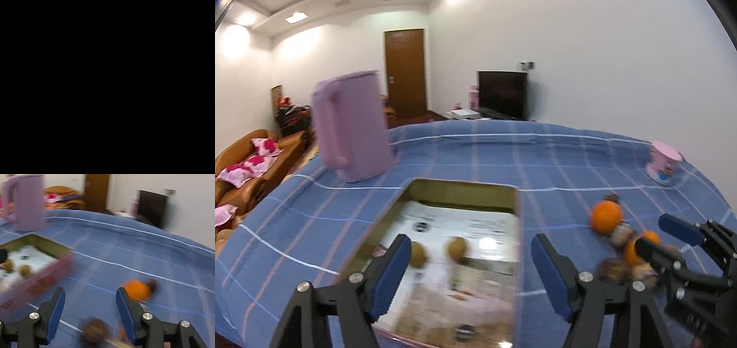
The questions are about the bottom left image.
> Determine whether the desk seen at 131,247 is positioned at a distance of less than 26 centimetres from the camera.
Nope.
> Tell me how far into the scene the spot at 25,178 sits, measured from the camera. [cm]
31.4
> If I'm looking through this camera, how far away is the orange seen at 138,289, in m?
0.199
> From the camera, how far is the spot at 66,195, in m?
3.265
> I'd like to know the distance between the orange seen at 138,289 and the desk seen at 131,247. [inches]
8.6
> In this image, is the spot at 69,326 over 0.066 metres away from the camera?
Yep.
